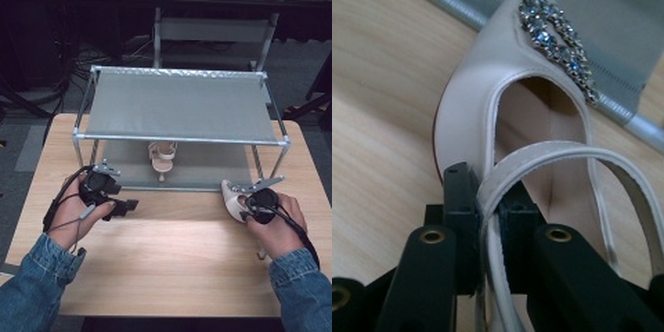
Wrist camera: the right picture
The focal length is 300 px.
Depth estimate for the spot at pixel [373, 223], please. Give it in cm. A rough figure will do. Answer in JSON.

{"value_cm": 15}

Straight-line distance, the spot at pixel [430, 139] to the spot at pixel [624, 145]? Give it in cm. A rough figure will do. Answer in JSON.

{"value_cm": 12}

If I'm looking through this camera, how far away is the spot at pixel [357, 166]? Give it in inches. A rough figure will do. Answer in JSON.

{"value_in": 6}

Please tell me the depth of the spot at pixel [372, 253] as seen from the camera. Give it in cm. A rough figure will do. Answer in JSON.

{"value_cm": 15}

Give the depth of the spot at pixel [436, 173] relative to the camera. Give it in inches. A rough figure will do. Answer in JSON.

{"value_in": 7}

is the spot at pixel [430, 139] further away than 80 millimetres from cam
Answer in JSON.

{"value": true}

